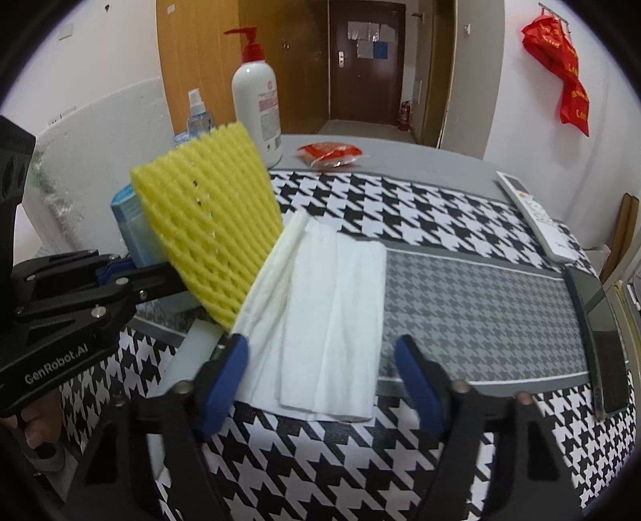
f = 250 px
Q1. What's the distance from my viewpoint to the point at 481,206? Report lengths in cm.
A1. 24.1

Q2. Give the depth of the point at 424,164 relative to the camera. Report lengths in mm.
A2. 311

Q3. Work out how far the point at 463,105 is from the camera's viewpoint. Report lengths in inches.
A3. 42.6

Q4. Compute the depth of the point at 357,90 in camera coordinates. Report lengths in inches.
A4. 109.5

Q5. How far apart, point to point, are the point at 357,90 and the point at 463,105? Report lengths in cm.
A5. 232.9

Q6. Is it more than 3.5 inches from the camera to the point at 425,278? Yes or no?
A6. yes

